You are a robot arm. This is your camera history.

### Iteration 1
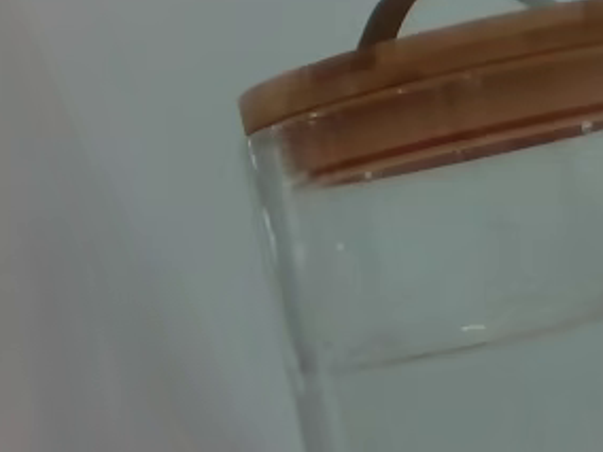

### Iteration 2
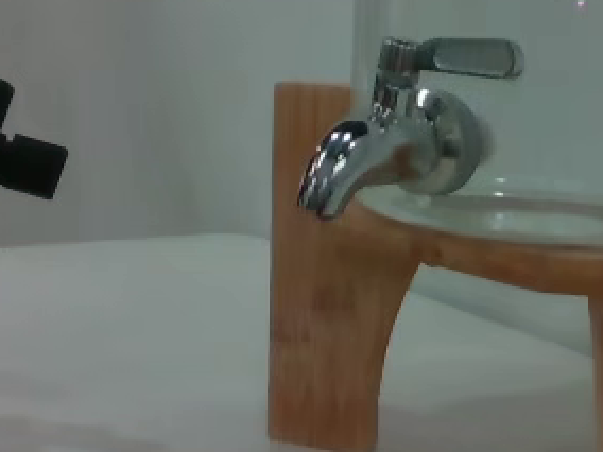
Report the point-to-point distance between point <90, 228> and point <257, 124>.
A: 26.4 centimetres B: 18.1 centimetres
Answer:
A: 26.4 centimetres
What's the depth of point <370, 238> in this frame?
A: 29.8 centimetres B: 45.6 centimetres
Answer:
B: 45.6 centimetres
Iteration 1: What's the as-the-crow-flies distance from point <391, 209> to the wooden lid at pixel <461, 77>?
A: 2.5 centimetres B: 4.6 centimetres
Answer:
B: 4.6 centimetres
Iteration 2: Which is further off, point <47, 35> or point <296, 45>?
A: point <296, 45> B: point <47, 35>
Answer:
B: point <47, 35>
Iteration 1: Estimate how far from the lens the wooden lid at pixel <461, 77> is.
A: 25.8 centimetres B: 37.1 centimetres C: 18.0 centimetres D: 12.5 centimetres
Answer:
B: 37.1 centimetres
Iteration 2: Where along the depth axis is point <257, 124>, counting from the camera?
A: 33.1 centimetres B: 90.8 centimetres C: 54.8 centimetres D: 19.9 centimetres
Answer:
B: 90.8 centimetres
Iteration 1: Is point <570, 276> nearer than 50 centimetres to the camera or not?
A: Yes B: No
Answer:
A: Yes
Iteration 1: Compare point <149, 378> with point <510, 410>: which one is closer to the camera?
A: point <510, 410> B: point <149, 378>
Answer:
A: point <510, 410>
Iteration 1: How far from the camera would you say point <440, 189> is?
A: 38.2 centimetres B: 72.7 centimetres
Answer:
A: 38.2 centimetres
